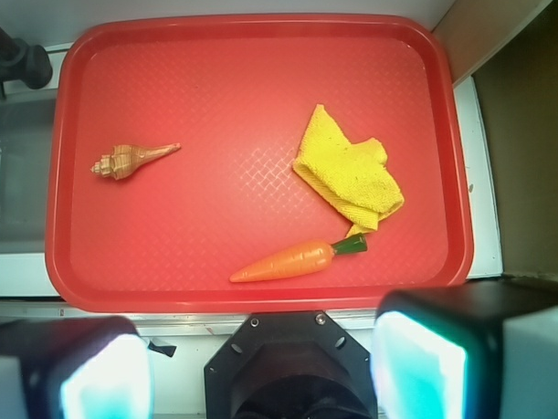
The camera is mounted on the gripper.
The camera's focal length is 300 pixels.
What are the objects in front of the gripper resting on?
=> A red plastic tray
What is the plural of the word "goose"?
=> Geese
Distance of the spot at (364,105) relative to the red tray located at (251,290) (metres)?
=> It comes to 0.219 metres.
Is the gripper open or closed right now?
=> Open
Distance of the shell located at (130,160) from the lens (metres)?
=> It's about 0.274 metres away.
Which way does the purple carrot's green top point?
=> The carrot is orange, not purple, and its green top points to the right.
